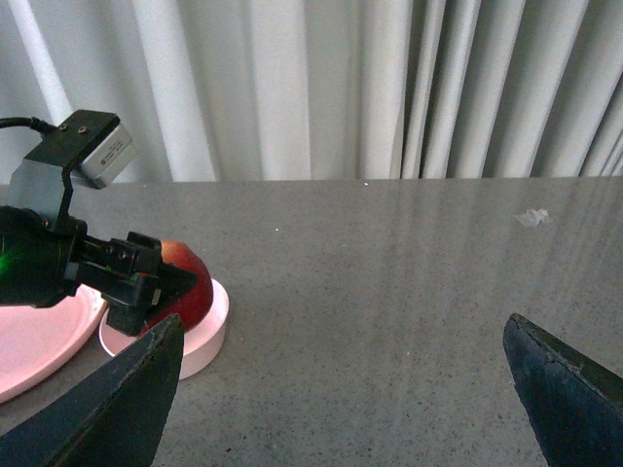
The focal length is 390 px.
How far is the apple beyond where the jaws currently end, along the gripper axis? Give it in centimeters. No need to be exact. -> 18
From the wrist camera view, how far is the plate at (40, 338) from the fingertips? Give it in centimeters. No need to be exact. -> 43
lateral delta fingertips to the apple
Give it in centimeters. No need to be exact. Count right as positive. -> -11
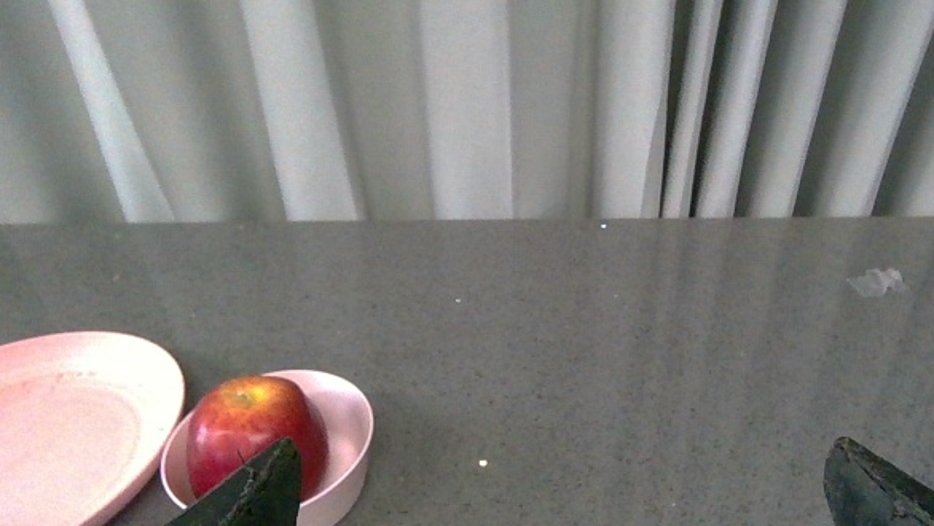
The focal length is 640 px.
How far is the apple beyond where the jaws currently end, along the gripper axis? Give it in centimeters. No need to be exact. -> 20
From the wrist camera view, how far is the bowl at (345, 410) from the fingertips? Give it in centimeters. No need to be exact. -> 34
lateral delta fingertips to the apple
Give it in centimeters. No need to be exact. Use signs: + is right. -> -15
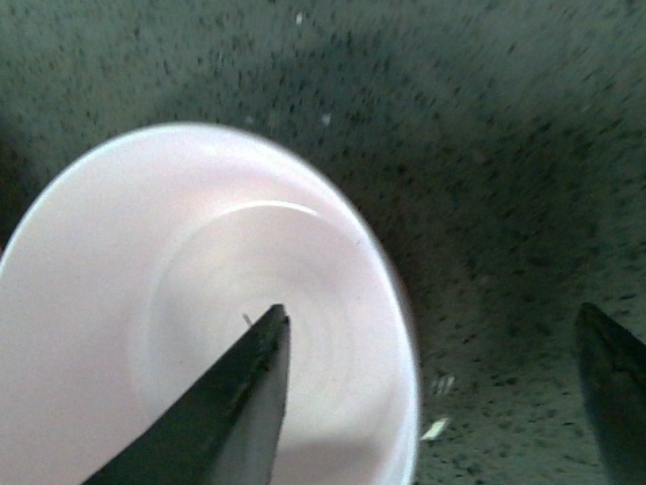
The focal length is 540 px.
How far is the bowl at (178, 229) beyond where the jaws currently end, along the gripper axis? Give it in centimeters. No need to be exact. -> 6
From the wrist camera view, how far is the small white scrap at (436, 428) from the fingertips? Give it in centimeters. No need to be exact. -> 6
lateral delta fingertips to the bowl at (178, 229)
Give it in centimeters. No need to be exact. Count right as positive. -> -7
